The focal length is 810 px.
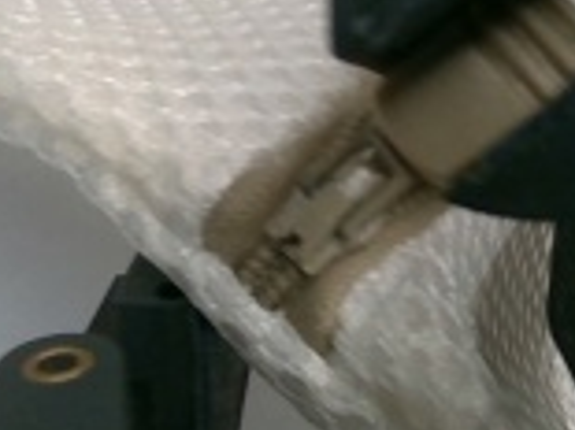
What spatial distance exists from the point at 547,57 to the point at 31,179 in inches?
3.47

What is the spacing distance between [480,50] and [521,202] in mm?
11

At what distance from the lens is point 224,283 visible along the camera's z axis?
6.1 cm

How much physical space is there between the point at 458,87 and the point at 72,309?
0.077 m

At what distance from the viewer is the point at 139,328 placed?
0.211 feet

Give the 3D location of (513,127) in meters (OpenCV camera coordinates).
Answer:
(0.015, -0.006, 0.053)

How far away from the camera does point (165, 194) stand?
0.207ft

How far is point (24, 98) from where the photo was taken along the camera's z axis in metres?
0.070

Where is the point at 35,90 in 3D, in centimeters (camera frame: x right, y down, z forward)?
(-2.2, -1.1, 7.0)

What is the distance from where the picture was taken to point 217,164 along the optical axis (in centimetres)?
6.5

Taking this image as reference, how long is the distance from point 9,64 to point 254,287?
0.104ft

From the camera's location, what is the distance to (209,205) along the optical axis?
0.061m

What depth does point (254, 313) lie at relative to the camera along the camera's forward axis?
6.1 cm

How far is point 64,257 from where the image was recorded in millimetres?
118

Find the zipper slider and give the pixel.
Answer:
[332, 213]
